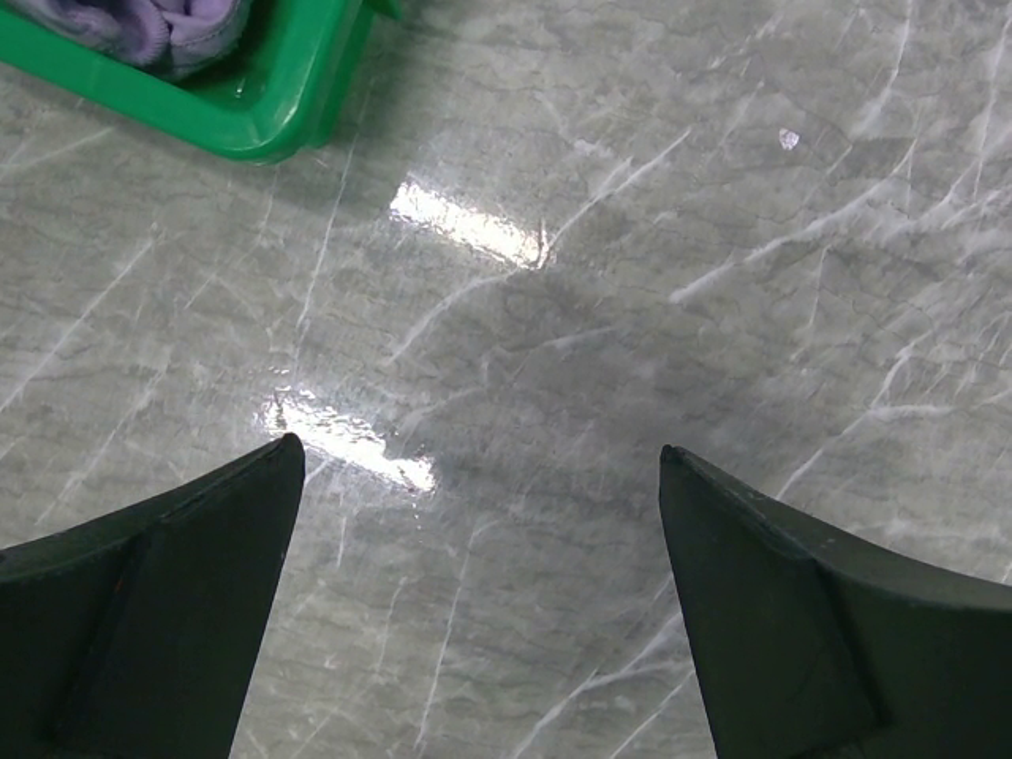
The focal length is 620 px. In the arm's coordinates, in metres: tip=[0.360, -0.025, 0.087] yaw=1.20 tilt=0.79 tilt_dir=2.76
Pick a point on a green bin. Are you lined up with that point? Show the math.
Green bin: pixel (264, 103)
Spot straight below the gripper: (485, 413)
Error right in the image: about -0.054 m
Error up in the image: about 0.085 m
Image right, in the arm's axes = (cos(yaw), sin(yaw)) = (cos(1.20), sin(1.20)) = (0.362, 0.932)
Image up, in the arm's axes = (-sin(yaw), cos(yaw)) = (-0.932, 0.362)
Move = error right * image right + error up * image up = -0.054 * (0.362, 0.932) + 0.085 * (-0.932, 0.362) = (-0.099, -0.020) m
New position = tip + move = (0.360, -0.025) + (-0.099, -0.020) = (0.261, -0.045) m
Distance to move = sqrt((-0.099)^2 + (-0.020)^2) = 0.101 m
Lined up (within 0.02 m)? 0.101 >= 0.02, so no
